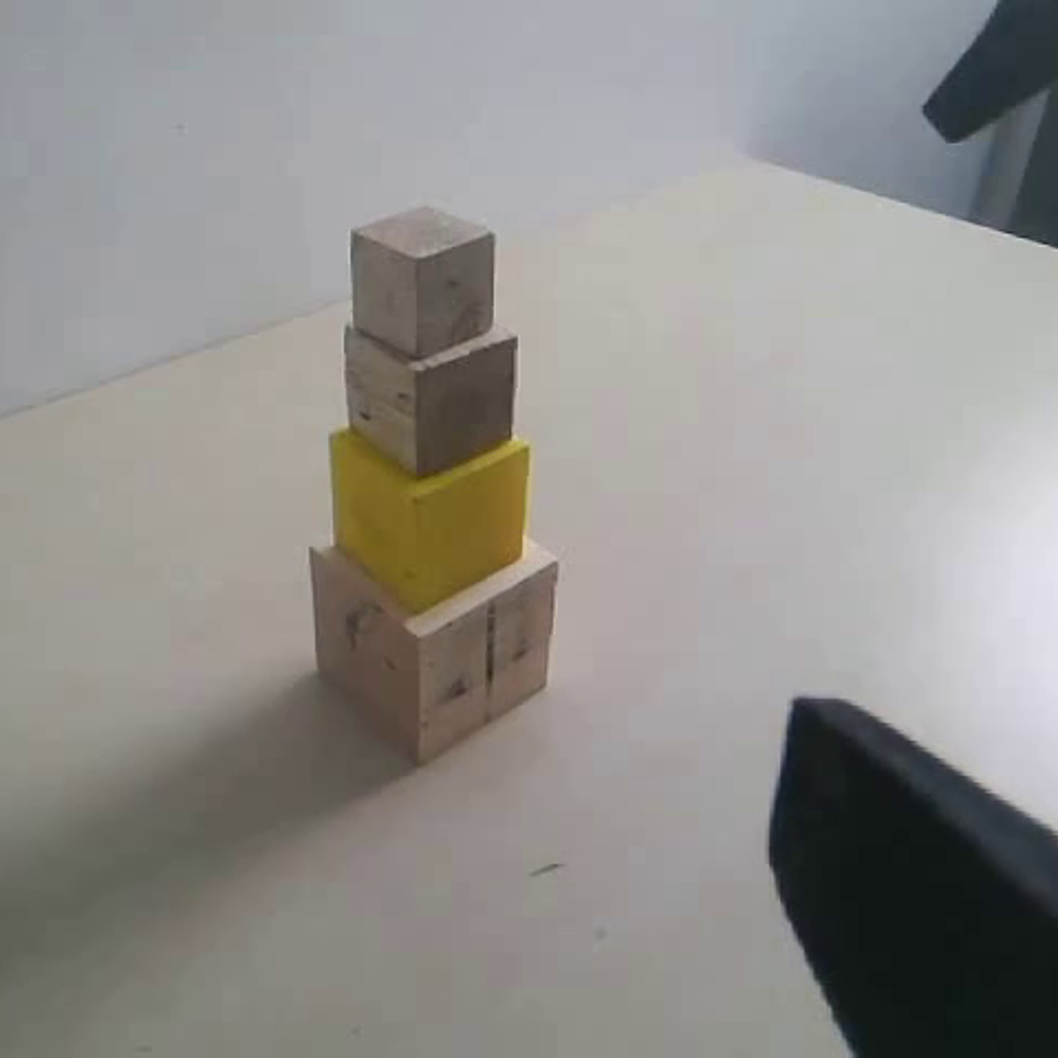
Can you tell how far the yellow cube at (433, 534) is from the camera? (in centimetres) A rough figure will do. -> 43
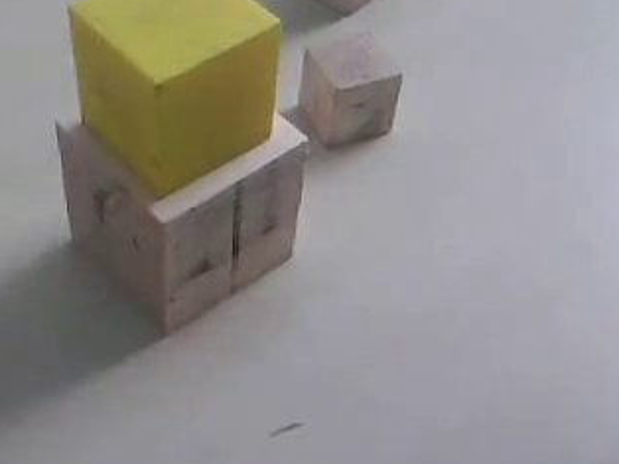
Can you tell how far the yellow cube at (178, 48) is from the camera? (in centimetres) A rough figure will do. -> 36
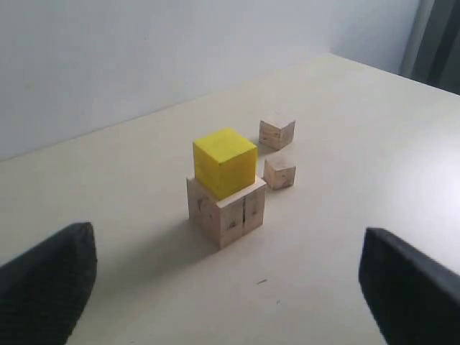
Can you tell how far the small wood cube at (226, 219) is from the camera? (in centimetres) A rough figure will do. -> 46
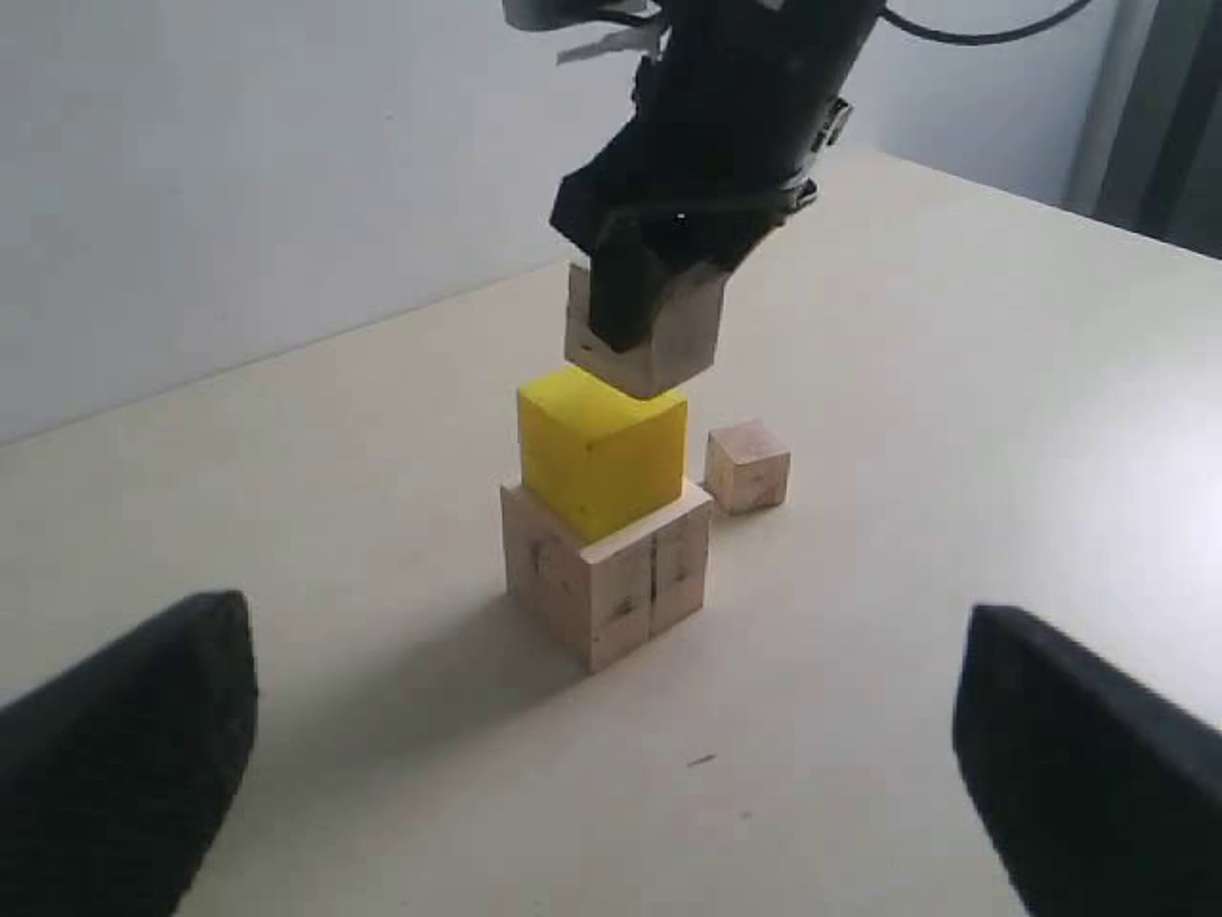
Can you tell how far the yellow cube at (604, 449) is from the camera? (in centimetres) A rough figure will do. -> 43
